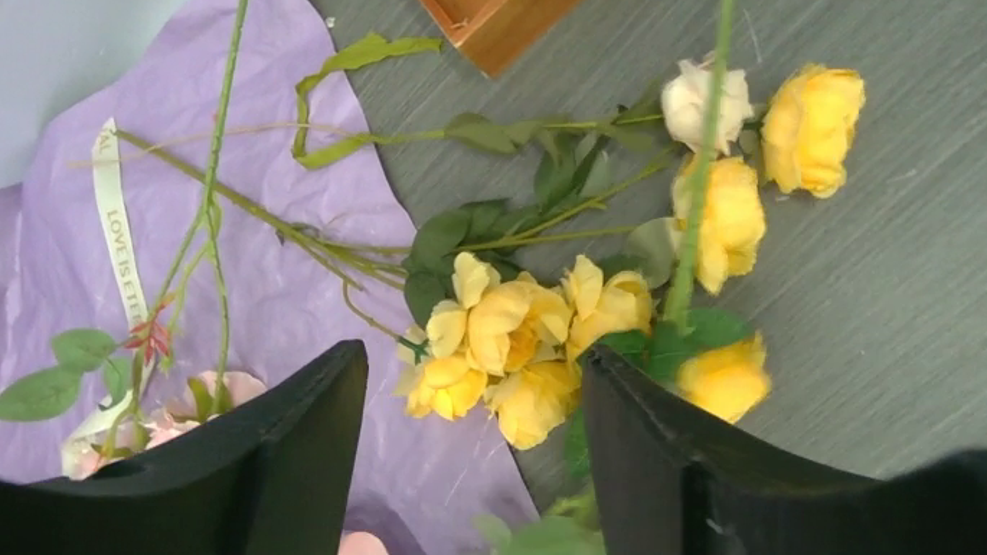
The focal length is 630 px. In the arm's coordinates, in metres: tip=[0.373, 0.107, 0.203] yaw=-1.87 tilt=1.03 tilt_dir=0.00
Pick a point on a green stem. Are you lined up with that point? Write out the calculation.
Green stem: pixel (679, 297)
Where the gripper would land if lowered straight down: (636, 346)
Gap right in the picture ≈ 0.025 m
Gap up in the picture ≈ 0.023 m
Picture right, in the arm's axes = (cos(yaw), sin(yaw)) = (cos(-1.87), sin(-1.87)) = (-0.295, -0.956)
Picture up, in the arm's axes = (-sin(yaw), cos(yaw)) = (0.956, -0.295)
Move = gap right × picture right + gap up × picture up = 0.025 × (-0.295, -0.956) + 0.023 × (0.956, -0.295) = (0.015, -0.031) m
Target = tip + move = (0.373, 0.107) + (0.015, -0.031) = (0.388, 0.076) m
Distance to move = √(0.015² + (-0.031)²) = 0.034 m
Lined up (within 0.02 m)? 0.034 ≥ 0.02, so no
